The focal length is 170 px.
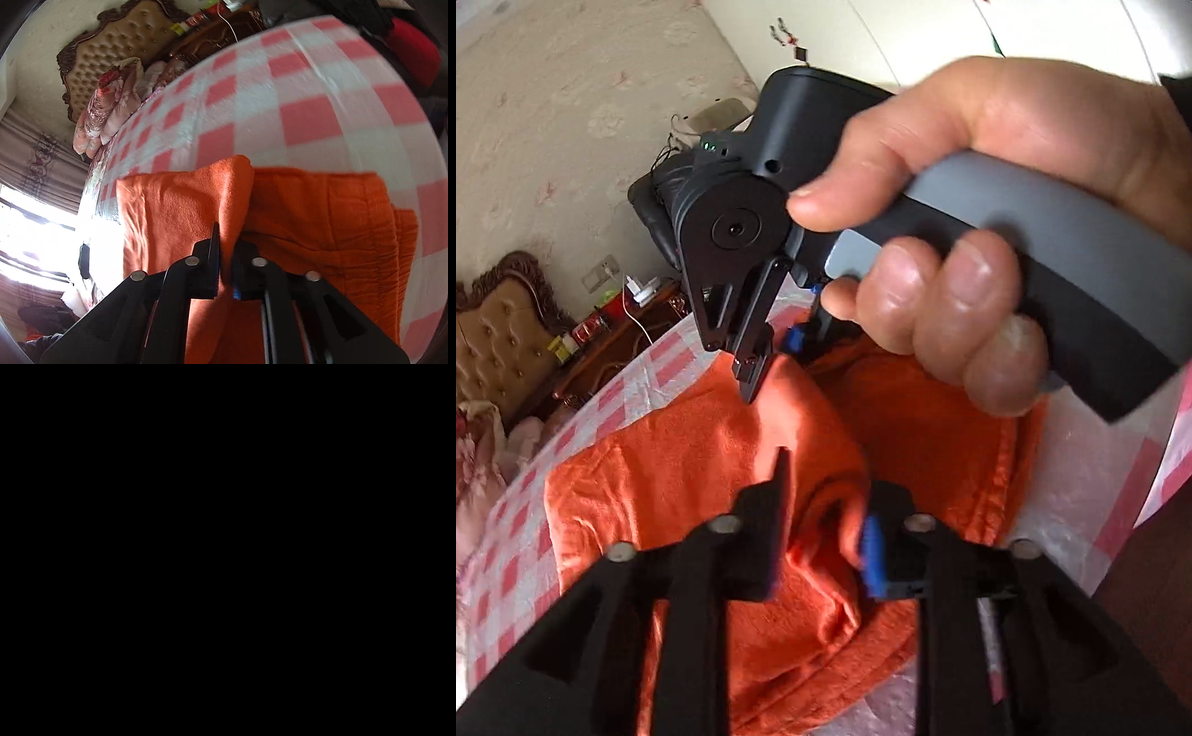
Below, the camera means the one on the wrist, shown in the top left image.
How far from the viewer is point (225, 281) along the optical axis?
89 mm

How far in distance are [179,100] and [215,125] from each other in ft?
0.540

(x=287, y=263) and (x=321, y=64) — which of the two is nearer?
(x=287, y=263)

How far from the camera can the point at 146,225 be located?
18.0 centimetres

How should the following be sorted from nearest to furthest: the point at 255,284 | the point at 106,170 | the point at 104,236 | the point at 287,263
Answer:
1. the point at 255,284
2. the point at 287,263
3. the point at 104,236
4. the point at 106,170

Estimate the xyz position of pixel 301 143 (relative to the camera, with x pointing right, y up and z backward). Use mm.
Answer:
(70, 39, -146)

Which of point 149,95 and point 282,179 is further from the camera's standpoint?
point 149,95

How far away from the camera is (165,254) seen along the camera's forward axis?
0.523ft

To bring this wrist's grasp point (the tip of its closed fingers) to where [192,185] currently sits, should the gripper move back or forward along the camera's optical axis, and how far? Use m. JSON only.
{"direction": "forward", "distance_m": 0.024}

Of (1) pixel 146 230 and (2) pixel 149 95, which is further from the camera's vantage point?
(2) pixel 149 95

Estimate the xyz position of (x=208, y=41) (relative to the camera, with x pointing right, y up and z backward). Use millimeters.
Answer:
(-89, 765, -675)

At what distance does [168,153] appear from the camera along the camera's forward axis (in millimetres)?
272

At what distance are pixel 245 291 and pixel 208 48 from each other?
103.1 centimetres

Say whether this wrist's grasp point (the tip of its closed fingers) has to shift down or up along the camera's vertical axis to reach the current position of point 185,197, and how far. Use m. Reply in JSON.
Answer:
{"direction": "up", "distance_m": 0.027}

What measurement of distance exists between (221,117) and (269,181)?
0.135 meters

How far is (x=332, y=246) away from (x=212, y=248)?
82 millimetres

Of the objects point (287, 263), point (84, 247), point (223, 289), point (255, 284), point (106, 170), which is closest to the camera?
point (255, 284)

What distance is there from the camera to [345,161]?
0.117m

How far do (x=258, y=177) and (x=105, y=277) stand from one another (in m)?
0.439

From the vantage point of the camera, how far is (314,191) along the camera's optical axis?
113 millimetres

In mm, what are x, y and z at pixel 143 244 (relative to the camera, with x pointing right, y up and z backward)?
(-100, -71, -186)

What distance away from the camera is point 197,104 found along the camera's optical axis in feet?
0.897

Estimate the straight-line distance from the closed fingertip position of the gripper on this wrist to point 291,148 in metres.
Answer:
0.097

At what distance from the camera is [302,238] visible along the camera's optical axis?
0.365 feet

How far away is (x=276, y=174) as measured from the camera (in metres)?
0.130

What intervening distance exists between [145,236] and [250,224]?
0.127 meters

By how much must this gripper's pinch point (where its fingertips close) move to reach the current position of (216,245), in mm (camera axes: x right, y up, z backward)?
(-6, 3, 37)
